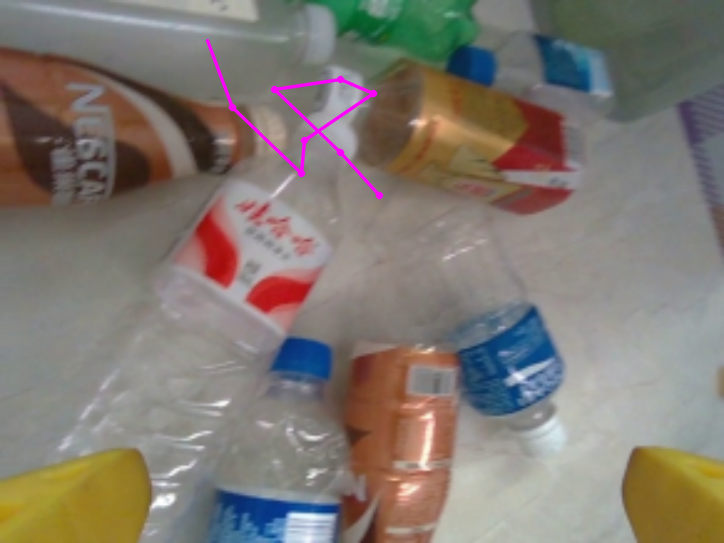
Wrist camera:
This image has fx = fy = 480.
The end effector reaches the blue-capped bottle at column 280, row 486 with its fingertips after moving 42 mm to the left, 83 mm down and 71 mm forward.
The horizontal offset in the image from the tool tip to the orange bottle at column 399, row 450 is 7 mm to the right.
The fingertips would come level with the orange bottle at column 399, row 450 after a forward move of 99 mm.
